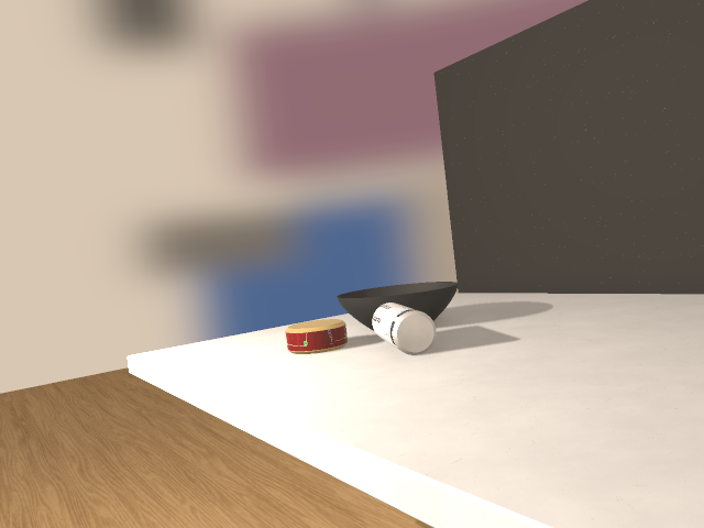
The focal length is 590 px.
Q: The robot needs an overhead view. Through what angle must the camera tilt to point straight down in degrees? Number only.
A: 88
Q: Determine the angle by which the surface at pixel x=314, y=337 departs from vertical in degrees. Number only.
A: 1
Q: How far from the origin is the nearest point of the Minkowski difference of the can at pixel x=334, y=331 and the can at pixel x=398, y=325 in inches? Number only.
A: 1.5
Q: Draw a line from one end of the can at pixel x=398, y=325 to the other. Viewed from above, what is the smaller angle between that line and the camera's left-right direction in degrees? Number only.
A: 81
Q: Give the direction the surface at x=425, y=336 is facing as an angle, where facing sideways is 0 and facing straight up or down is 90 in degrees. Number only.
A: 0
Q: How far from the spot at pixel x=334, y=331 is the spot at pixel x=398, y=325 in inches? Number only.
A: 5.2
